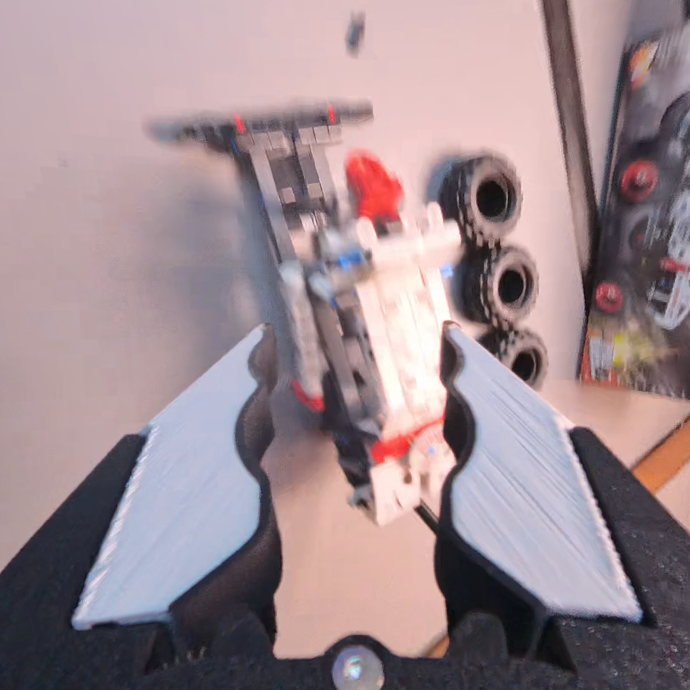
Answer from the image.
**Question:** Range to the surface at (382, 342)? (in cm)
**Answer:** ~18.2cm

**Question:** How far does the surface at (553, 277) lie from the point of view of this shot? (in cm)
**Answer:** ~35.3cm

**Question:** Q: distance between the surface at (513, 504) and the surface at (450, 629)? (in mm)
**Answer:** ~323mm

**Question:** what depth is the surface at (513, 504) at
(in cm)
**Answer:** ~7.4cm

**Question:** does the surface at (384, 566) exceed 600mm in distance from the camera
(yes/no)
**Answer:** no

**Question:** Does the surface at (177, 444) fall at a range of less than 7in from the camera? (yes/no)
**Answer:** yes

